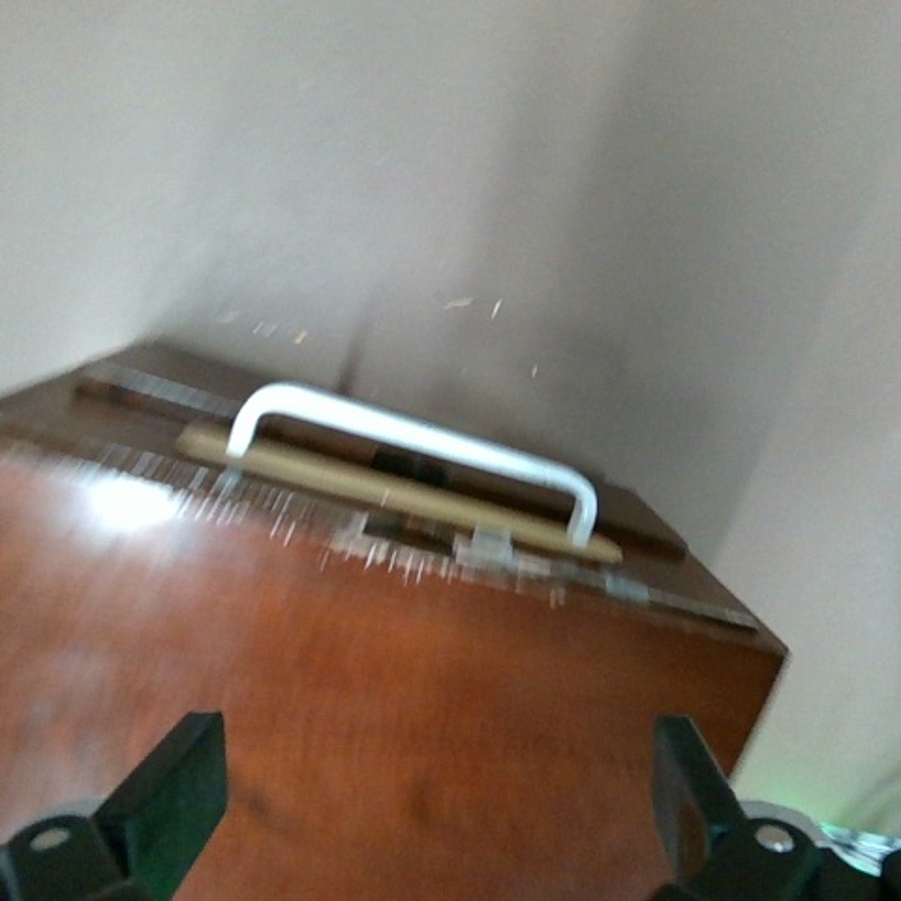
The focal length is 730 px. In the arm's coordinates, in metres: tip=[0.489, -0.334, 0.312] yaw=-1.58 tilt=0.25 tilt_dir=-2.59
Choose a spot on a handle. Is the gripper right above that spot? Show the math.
Handle: at (417, 447)
Where the gripper would land: (412, 498)
Error right in the image ≈ 0.004 m
Error up in the image ≈ 0.019 m
Image right, in the arm's axes = (cos(yaw), sin(yaw)) = (cos(-1.58), sin(-1.58)) = (-0.009, -1.000)
Image up, in the arm's axes = (-sin(yaw), cos(yaw)) = (1.000, -0.009)
Move = error right · image right + error up · image up = 0.004 · (-0.009, -1.000) + 0.019 · (1.000, -0.009) = (0.019, -0.004) m
Target = tip + move = (0.489, -0.334) + (0.019, -0.004) = (0.508, -0.338) m
Distance to move = √(0.019² + (-0.004)²) = 0.019 m
Lined up (within 0.02 m)? 0.019 < 0.02, so yes
